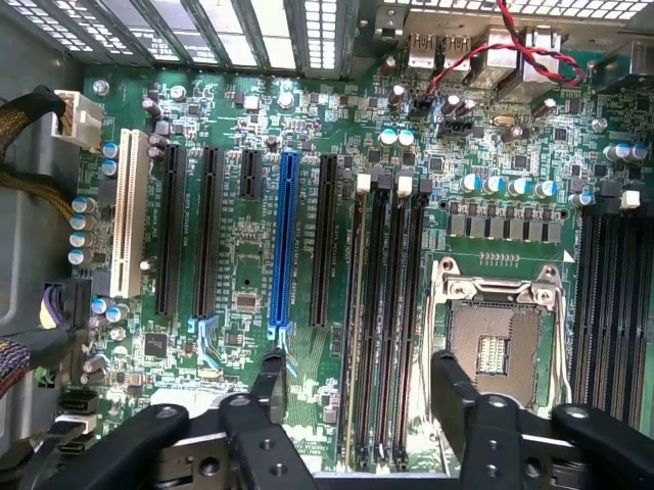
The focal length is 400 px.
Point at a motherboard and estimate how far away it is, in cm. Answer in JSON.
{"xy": [362, 230], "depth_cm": 19.7}
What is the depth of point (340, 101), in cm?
21.8
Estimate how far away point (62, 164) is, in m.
0.212
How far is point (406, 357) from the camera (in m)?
0.216
